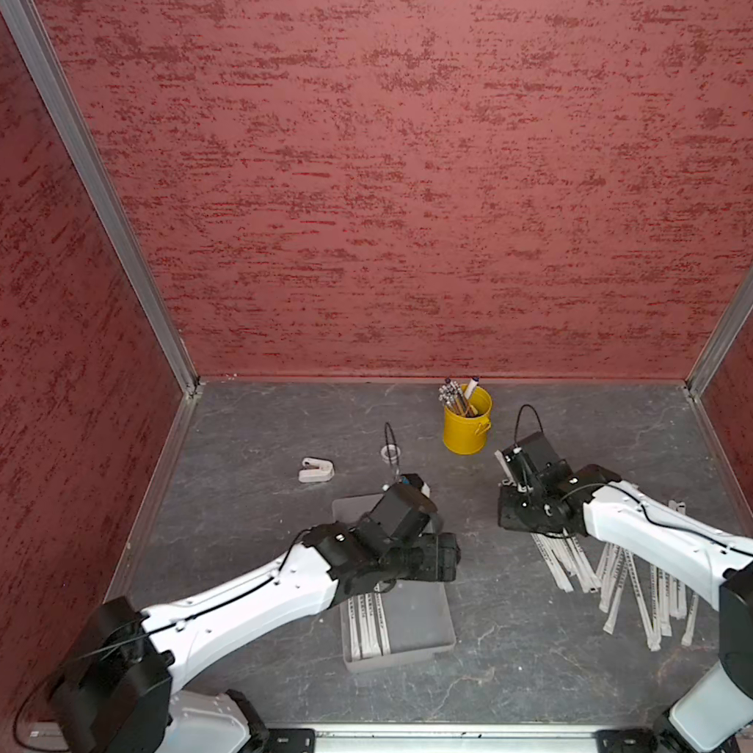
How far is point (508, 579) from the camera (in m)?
0.934
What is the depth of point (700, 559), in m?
0.505
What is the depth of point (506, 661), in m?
0.844
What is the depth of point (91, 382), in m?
0.906
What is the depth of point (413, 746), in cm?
77.5
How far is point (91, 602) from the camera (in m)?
0.916
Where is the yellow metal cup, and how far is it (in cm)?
(464, 434), 105.3 cm
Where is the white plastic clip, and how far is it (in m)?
(313, 469), 1.057 m
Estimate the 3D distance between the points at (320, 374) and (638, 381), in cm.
75.9
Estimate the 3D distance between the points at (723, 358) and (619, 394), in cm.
23.3
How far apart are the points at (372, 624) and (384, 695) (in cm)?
10.9
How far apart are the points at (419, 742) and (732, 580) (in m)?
0.528
